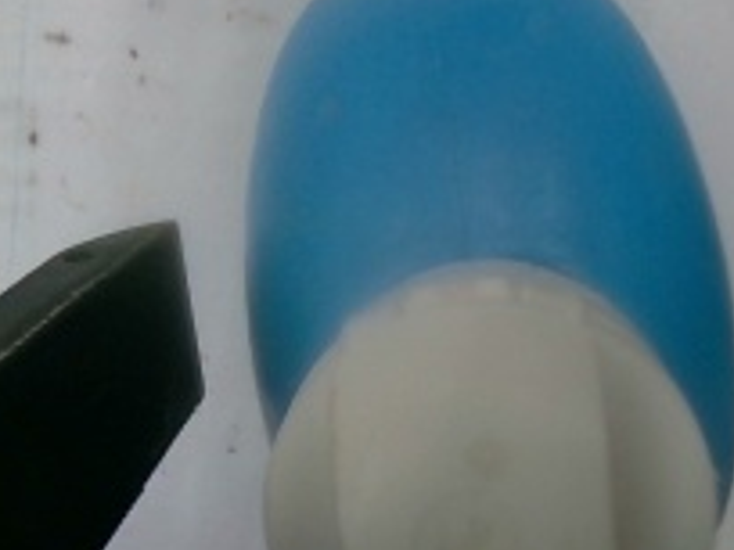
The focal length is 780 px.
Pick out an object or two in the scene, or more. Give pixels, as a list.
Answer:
- blue bottle (494, 239)

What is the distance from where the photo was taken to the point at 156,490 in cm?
27.6

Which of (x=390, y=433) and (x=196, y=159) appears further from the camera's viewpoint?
(x=196, y=159)

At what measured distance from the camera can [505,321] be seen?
0.186 feet

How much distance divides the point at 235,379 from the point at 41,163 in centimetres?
9.0

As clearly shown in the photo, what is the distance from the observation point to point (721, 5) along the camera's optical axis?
8.33 inches

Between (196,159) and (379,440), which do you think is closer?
(379,440)

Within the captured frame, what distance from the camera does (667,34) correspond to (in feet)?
0.71

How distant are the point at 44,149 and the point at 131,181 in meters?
0.03

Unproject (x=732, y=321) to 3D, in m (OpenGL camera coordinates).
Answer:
(0.113, -0.015, -0.229)

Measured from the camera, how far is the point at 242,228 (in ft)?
0.83

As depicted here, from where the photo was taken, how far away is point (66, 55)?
0.25 m

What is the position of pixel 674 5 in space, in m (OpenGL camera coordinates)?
(0.090, 0.079, -0.214)

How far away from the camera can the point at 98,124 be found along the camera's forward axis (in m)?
0.25

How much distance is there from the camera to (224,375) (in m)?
0.26

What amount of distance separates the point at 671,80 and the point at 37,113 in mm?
193

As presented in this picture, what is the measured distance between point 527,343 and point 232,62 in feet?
0.67
